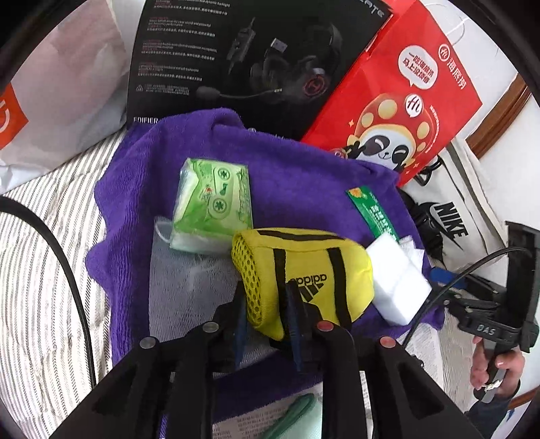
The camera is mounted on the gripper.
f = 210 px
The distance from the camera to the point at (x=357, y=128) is 211 mm.
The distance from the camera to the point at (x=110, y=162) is 146 mm.
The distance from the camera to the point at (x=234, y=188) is 135 mm.
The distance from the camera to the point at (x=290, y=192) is 212 mm.
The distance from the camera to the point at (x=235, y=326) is 77 mm.
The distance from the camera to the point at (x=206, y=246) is 124 mm.
